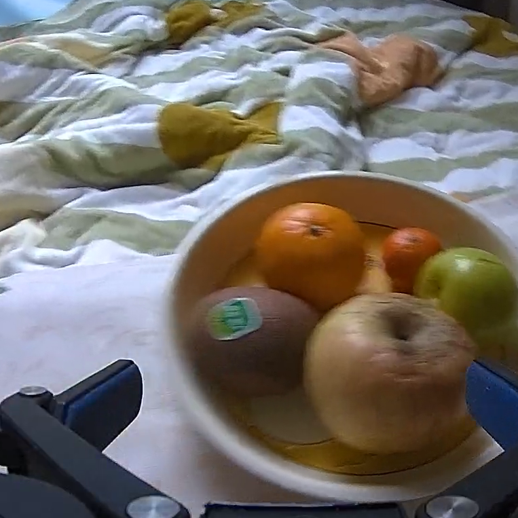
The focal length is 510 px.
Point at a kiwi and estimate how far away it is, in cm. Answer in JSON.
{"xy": [243, 337], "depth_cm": 21.3}
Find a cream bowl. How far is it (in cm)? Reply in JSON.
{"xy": [225, 235], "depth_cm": 27.9}
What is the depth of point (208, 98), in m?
0.776
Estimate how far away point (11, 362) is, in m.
0.244
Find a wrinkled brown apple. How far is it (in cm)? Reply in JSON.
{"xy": [387, 364], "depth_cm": 18.2}
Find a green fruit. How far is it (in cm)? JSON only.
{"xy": [470, 282], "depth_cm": 22.4}
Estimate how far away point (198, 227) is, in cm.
27.0
